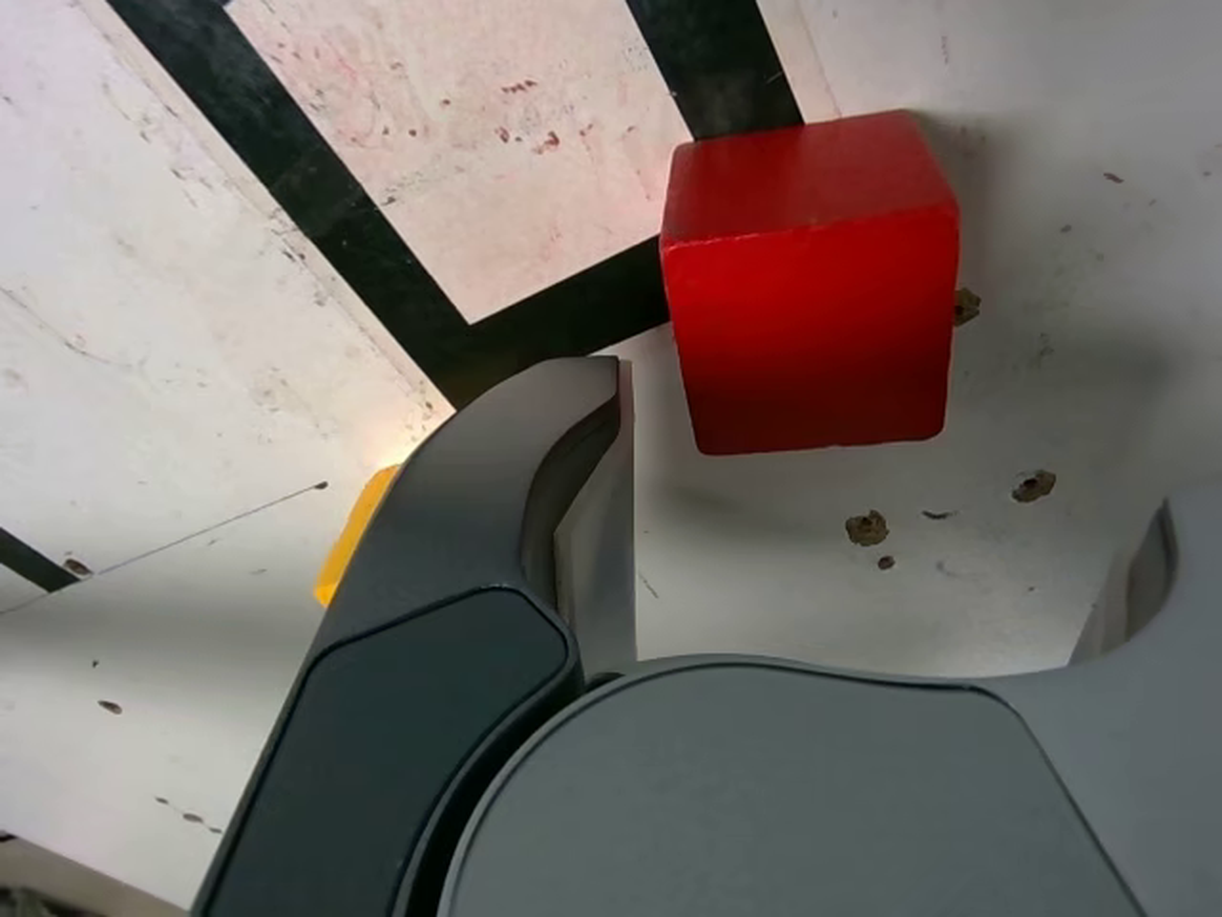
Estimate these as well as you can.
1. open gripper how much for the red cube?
roughly 1.5 inches
